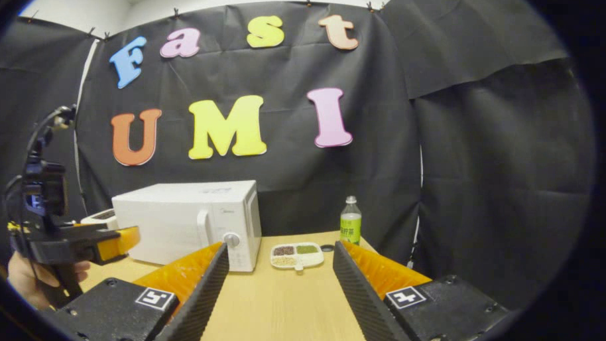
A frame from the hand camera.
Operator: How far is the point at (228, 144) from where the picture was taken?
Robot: About 33.2 inches.
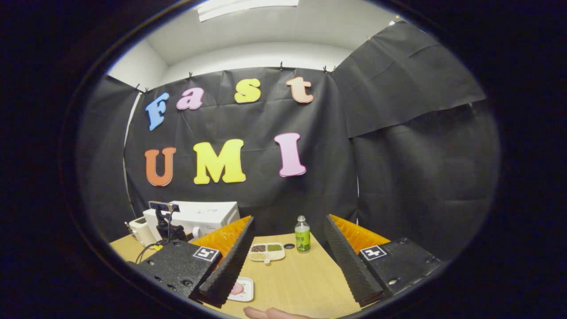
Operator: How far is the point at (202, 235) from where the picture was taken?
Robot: About 15.2 inches.
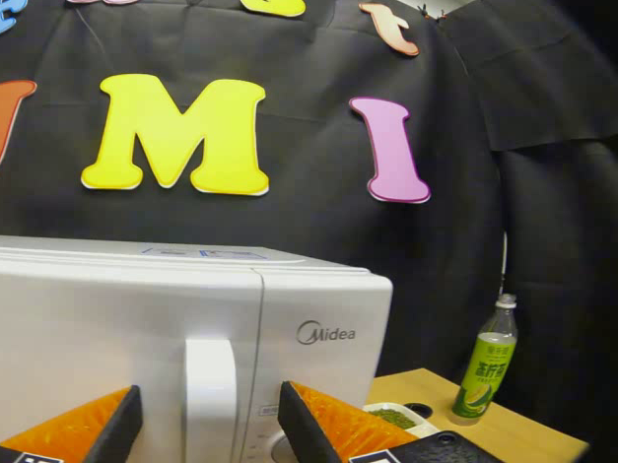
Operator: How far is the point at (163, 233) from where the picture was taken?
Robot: About 18.6 inches.
